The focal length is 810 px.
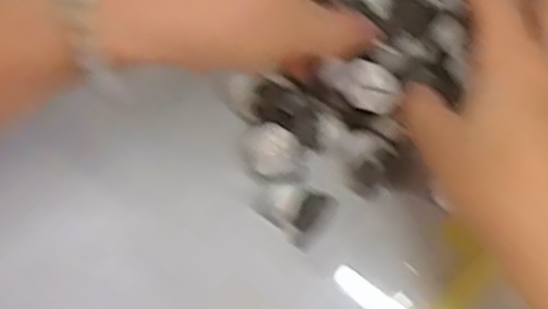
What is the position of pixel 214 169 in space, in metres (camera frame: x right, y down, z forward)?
(-0.027, 0.007, 0.398)

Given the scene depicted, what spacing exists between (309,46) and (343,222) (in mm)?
93

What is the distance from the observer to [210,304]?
1.264 feet

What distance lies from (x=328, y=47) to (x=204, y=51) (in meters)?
0.056

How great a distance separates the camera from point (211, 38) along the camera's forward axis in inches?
12.19

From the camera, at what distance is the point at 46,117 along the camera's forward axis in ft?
1.306

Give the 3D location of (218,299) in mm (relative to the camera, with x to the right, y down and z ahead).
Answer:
(-25, 68, 385)

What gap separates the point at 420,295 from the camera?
37.0 cm

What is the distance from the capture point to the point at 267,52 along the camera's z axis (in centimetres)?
32.6

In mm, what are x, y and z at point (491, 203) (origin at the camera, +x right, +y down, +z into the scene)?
(79, 18, 288)

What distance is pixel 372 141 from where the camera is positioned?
38.5cm

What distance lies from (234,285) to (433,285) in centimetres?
9.3

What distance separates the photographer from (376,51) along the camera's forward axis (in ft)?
1.220

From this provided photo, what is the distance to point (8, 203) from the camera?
0.396m

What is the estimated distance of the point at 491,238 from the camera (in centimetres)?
28.7

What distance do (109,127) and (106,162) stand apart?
0.055 ft

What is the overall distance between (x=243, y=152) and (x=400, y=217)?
0.080m

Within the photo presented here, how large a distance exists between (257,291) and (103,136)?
0.337ft
